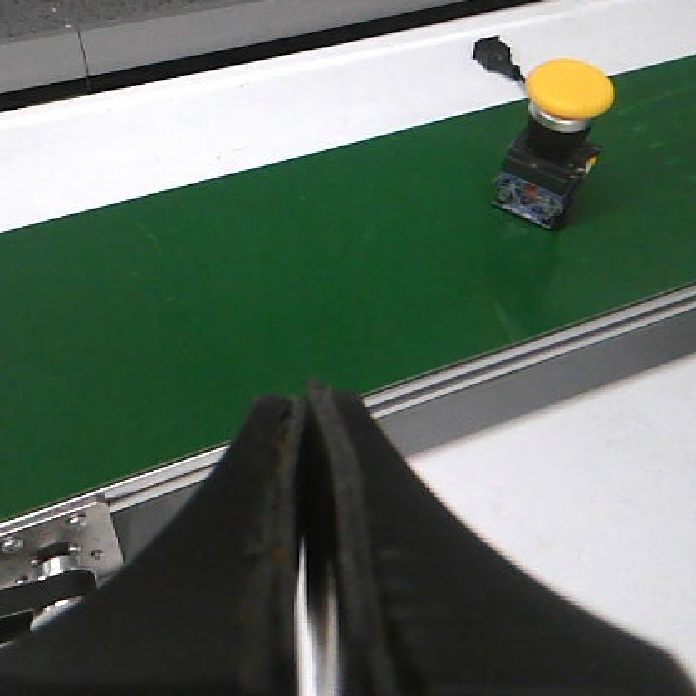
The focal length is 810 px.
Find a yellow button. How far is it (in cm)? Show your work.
Pixel: (567, 88)
Edge pixels: (527, 88), (612, 88)
Size in the image = 612 - 527 = 85 px
Physical size ≈ 3.5 cm
Distance = focal length · physical size / size in the image = 810 · 3.5 / 85 = 33.4 cm
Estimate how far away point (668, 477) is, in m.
0.394
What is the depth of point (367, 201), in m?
0.418
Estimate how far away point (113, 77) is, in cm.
58.7
